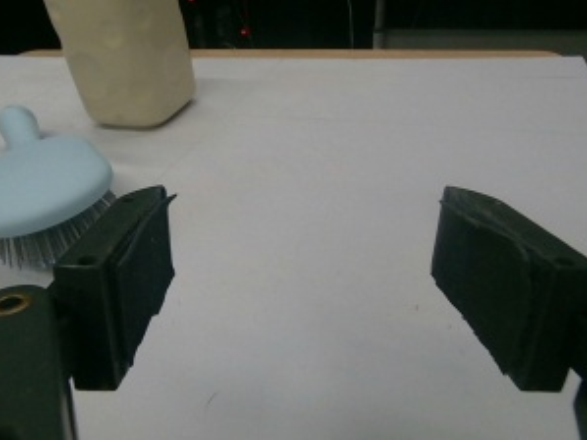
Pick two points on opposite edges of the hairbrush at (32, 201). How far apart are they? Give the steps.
True size ~ 7.9 cm
Edge pixels: (1, 259), (67, 136)
Size in pixels = sqrt((67 - 1)**2 + (259 - 136)**2) = 140 px
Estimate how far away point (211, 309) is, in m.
0.188
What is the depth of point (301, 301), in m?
0.185
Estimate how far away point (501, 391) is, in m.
0.144
